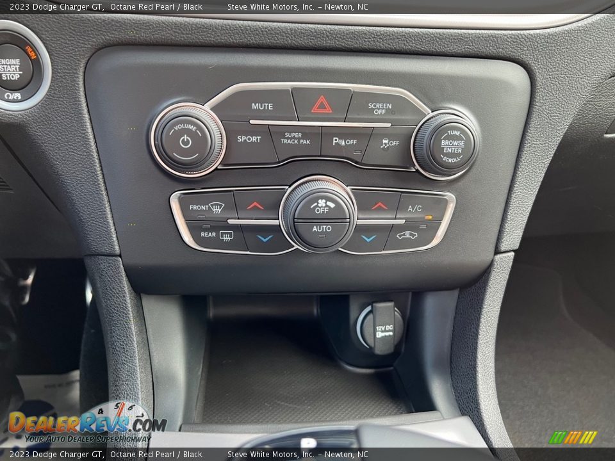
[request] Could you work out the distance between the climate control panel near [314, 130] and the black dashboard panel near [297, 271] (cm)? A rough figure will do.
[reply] around 9 centimeters
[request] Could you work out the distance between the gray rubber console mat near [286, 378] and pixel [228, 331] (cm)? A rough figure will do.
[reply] around 8 centimeters
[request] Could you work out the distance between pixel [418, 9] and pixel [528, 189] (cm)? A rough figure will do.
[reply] around 14 centimeters
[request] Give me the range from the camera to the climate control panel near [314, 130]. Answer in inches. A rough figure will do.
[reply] around 16 inches
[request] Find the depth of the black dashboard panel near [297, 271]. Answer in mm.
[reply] around 458 millimeters
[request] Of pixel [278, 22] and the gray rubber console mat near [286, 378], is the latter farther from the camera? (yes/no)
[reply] yes
